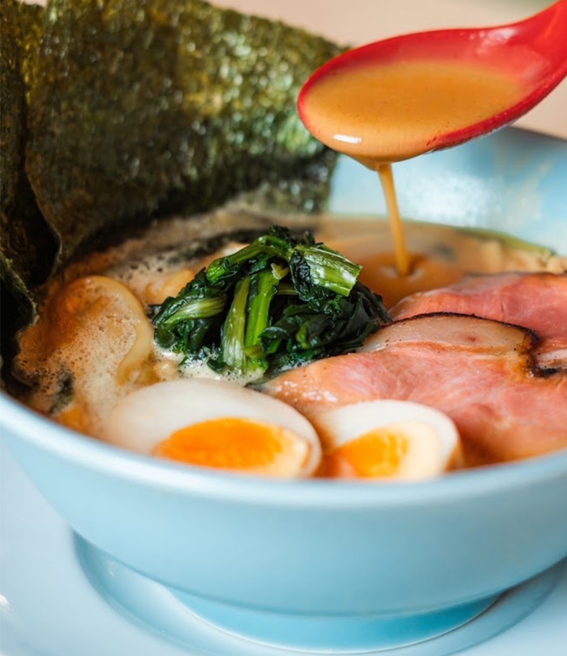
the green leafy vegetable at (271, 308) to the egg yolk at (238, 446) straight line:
8 cm
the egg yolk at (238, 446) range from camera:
33 cm
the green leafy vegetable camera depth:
40 cm
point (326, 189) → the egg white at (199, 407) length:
20 cm
